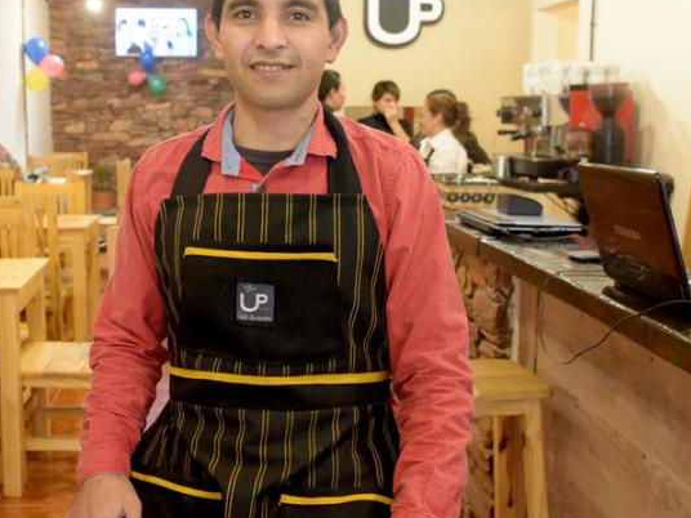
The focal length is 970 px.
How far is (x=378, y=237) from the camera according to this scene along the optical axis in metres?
1.43

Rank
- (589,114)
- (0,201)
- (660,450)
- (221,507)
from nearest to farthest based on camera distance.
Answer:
1. (221,507)
2. (660,450)
3. (0,201)
4. (589,114)

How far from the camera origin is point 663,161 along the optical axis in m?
5.82

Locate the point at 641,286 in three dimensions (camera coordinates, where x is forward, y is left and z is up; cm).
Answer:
(176, -52, -5)

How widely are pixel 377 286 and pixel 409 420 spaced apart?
20cm

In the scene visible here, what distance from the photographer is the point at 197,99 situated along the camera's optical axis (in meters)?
12.5

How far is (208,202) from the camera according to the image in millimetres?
1427

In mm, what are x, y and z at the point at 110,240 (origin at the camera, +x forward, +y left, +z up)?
(3539, 865, 69)

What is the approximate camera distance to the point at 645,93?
6.02 m

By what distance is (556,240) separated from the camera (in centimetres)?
256

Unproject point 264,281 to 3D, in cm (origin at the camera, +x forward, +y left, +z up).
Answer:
(138, 12, -3)

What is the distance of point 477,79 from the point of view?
8089mm

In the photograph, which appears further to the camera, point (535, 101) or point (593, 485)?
point (535, 101)

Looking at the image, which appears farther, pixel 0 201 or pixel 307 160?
pixel 0 201

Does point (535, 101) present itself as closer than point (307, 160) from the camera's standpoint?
No

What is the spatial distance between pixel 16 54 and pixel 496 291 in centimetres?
871

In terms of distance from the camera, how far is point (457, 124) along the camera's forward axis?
5.92m

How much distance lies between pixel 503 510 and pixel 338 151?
1.43 m

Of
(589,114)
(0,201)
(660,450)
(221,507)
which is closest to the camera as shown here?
(221,507)

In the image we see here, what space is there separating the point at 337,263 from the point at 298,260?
57mm

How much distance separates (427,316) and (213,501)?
1.33 feet

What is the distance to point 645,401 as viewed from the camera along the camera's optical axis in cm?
192

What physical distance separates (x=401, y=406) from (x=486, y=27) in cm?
699
